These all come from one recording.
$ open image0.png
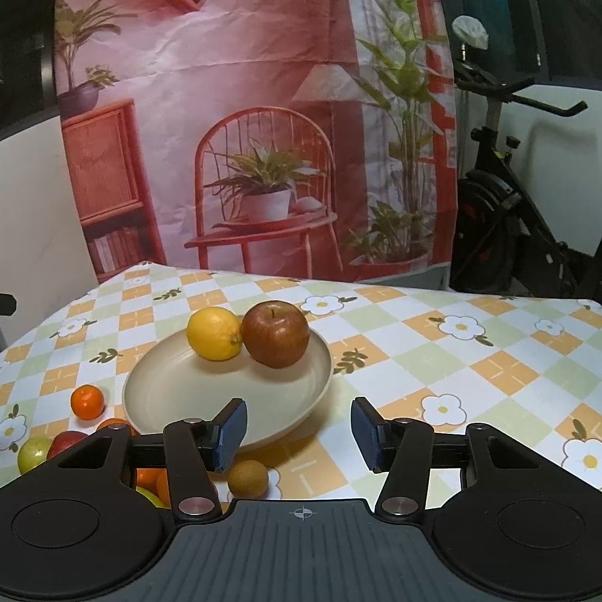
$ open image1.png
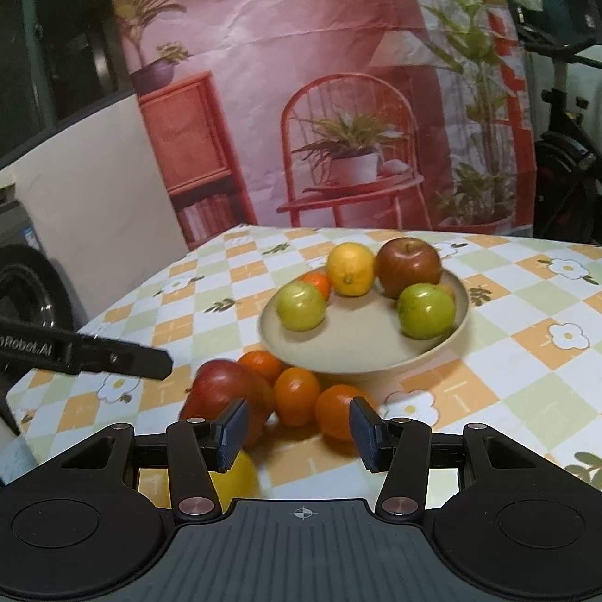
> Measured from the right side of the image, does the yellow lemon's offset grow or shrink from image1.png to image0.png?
grow
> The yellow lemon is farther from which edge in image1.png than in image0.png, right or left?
left
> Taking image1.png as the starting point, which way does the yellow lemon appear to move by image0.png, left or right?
left
